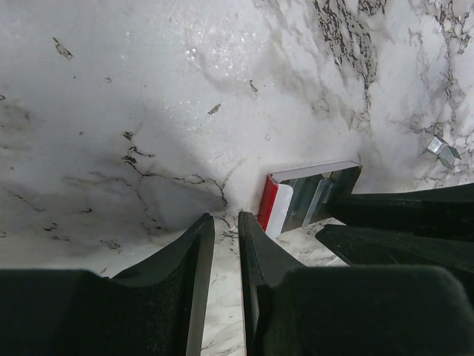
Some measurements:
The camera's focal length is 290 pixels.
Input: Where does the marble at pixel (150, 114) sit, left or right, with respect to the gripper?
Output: Left.
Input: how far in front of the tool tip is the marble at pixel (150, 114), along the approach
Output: 0.7 centimetres.
